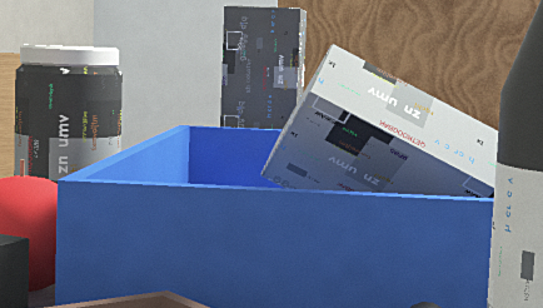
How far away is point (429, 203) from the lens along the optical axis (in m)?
0.517

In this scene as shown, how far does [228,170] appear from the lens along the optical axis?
917 millimetres

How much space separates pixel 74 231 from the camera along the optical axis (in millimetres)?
532

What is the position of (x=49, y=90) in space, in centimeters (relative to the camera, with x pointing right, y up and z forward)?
(-16.7, 4.8, 75.0)

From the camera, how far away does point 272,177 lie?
60.5 centimetres

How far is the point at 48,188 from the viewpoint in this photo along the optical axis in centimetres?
58.0

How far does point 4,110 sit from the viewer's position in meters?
2.616

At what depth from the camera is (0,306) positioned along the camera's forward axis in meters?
0.519

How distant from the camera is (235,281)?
52.9 centimetres

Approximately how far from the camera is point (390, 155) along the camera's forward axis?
55.2cm
